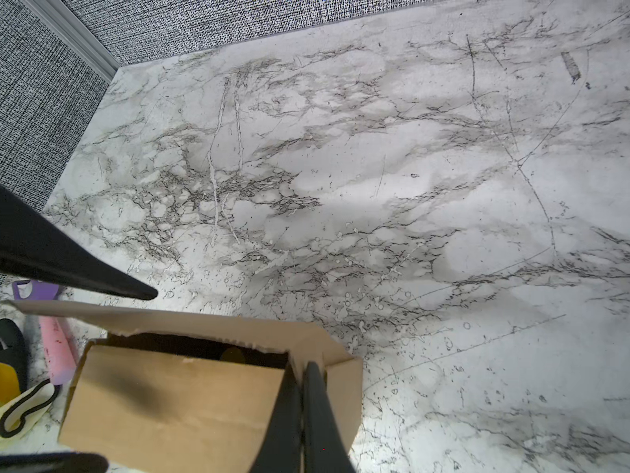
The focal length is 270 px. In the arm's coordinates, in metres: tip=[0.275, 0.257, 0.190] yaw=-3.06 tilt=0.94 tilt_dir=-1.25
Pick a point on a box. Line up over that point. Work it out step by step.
Box: at (167, 409)
Where the gripper would land: (362, 365)
Gap right in the picture ≈ -0.076 m
Gap up in the picture ≈ -0.015 m
Picture right, in the arm's axes = (cos(yaw), sin(yaw)) = (cos(-3.06), sin(-3.06)) = (-0.997, -0.082)
Picture up, in the arm's axes = (-sin(yaw), cos(yaw)) = (0.082, -0.997)
Move = gap right · picture right + gap up · picture up = -0.076 · (-0.997, -0.082) + (-0.015) · (0.082, -0.997) = (0.075, 0.021) m
Goal = tip + move = (0.275, 0.257) + (0.075, 0.021) = (0.350, 0.278) m
Distance to move = √(0.075² + 0.021²) = 0.078 m
Lined up before moving (within 0.02 m)? 0.078 ≥ 0.02, so no
